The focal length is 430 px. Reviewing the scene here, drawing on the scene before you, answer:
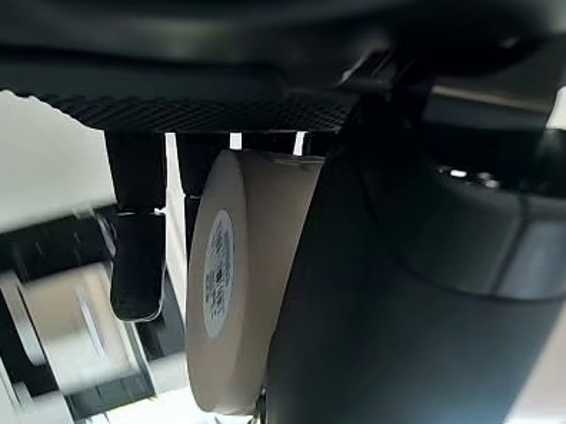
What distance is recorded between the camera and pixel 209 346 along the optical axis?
0.106m

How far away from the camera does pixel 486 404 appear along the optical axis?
6.8cm

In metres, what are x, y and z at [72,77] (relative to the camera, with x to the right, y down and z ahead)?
(-0.031, -0.020, 0.062)

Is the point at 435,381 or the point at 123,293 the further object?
the point at 123,293

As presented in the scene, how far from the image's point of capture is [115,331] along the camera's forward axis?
43.26 inches

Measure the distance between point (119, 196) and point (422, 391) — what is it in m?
0.118

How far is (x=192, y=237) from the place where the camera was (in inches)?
5.32

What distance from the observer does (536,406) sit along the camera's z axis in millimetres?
101

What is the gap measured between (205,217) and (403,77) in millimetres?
77

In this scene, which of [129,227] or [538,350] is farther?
[129,227]

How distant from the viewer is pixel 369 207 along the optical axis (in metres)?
0.063

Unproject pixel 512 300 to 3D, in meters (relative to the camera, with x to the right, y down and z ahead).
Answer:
(0.030, 0.012, 0.059)

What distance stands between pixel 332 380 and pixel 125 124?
0.226ft

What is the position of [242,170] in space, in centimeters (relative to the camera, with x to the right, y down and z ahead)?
(-1.0, -1.0, 10.0)

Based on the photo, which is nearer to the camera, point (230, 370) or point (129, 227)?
point (230, 370)

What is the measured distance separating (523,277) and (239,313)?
53mm

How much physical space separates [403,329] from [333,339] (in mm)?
11

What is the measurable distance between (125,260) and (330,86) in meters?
0.115

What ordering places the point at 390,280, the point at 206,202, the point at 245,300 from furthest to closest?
the point at 206,202 > the point at 245,300 > the point at 390,280

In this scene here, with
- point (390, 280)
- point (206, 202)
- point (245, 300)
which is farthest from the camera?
point (206, 202)

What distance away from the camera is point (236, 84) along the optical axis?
6.4 centimetres

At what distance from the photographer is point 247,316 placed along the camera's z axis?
8.8 cm

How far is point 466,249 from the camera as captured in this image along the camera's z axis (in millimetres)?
56
